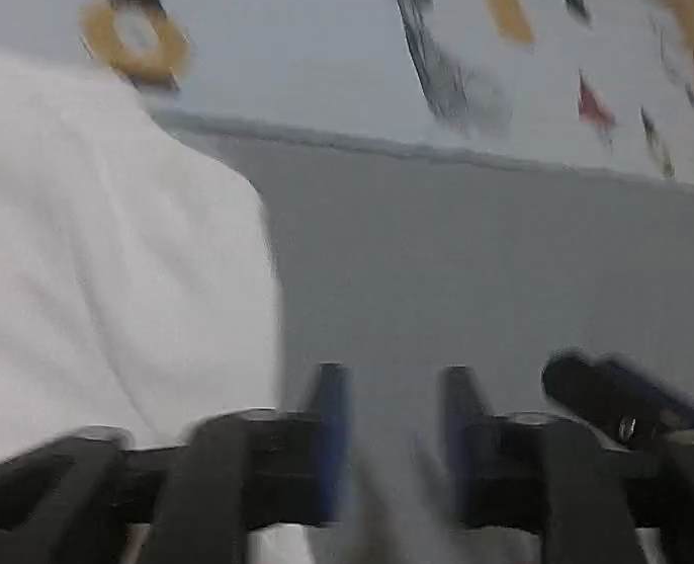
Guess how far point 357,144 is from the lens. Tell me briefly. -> It's about 16.7 inches away.
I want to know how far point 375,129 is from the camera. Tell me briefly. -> 17.4 inches, roughly.
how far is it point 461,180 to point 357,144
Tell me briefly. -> Approximately 3.6 inches.
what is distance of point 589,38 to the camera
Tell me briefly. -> That's 29.3 inches.
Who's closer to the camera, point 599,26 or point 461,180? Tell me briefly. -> Point 461,180 is the nearer one.
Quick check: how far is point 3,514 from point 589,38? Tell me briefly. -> Just about 30.8 inches.
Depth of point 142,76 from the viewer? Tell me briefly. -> Maybe 13.4 inches.
